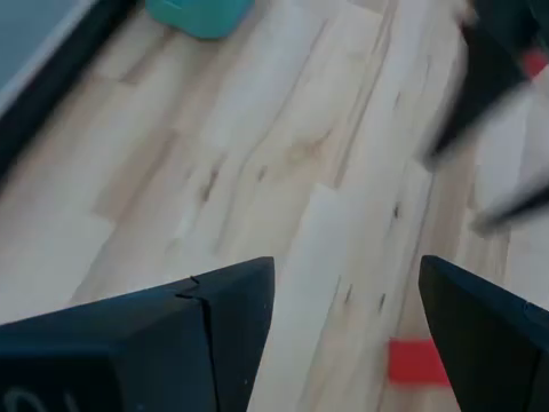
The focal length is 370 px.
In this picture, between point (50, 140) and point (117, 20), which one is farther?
point (117, 20)

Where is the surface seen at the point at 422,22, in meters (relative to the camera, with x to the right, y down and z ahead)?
(0.161, -0.200, 0.388)

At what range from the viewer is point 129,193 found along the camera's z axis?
1.013 feet

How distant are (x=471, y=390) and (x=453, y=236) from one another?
252 mm

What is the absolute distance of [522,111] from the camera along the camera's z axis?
35.0 centimetres

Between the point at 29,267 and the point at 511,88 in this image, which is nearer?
the point at 511,88

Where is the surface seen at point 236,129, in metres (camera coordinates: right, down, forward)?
(-0.033, -0.067, 0.333)

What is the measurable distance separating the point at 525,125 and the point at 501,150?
4.5 cm

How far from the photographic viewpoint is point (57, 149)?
32.1cm

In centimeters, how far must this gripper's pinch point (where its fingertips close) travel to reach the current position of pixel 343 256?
19.0

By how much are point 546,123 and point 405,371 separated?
0.29 metres

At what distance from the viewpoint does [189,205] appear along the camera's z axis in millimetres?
306

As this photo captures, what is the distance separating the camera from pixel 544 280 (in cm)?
28.8

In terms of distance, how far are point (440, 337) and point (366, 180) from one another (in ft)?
0.79

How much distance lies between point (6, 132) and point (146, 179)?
11.2 cm

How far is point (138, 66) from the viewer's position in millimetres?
353

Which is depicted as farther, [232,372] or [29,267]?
[29,267]

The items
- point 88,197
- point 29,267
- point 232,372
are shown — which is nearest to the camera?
point 232,372

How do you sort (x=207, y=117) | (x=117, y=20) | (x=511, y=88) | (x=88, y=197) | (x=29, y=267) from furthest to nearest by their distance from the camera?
(x=117, y=20), (x=207, y=117), (x=88, y=197), (x=29, y=267), (x=511, y=88)

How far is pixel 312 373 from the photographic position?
0.26 m

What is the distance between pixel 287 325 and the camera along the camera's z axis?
0.899ft

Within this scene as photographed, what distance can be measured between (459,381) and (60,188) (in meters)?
0.32

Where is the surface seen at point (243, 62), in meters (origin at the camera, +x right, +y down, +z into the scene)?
(-0.029, -0.137, 0.360)

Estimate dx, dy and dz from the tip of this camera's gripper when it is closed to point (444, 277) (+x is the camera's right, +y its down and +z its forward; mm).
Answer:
(19, -3, -23)

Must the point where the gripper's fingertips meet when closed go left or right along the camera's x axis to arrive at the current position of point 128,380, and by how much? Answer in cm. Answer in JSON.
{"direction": "left", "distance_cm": 3.7}

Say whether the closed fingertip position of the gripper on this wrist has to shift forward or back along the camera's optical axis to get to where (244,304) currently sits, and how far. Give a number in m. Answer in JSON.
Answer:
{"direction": "back", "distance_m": 0.028}

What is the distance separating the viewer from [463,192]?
0.32 metres
